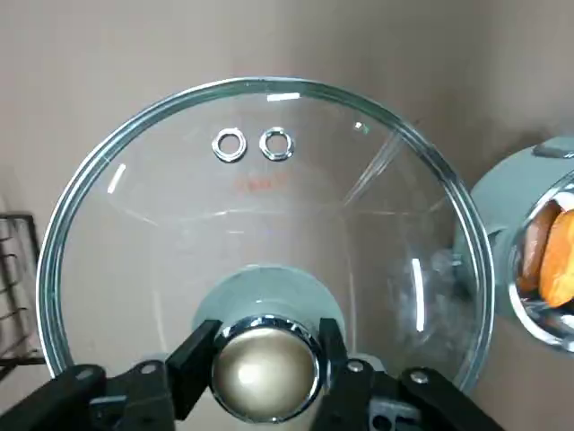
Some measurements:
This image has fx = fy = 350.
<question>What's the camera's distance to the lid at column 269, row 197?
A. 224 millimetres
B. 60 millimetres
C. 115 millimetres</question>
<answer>A.</answer>
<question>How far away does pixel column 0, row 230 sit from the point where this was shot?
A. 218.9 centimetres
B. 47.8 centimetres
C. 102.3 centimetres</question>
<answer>B.</answer>
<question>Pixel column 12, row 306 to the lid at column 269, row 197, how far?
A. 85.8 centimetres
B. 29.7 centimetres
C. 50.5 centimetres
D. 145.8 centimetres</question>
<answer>C.</answer>
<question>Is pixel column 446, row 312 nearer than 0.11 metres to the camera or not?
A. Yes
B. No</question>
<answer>B.</answer>
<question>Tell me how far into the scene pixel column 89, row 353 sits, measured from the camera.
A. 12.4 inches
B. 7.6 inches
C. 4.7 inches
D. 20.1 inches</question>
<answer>B.</answer>
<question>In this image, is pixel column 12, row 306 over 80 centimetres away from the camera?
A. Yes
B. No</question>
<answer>B.</answer>
